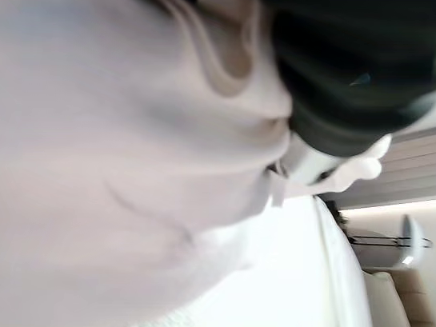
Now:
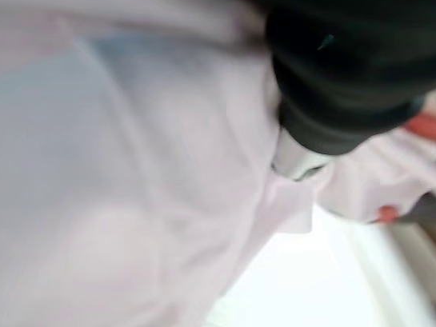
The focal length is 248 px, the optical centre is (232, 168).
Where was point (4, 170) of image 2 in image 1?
out of view
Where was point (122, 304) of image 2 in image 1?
out of view
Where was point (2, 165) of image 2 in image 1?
out of view
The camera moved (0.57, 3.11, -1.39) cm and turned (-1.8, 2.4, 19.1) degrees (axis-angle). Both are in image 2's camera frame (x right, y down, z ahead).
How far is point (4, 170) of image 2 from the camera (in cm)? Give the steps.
Same point in image 1: out of view, so can't triangulate
Depth: about 6.2 cm
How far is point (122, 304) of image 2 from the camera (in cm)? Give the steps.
Same point in image 1: out of view, so can't triangulate
Depth: about 10.7 cm
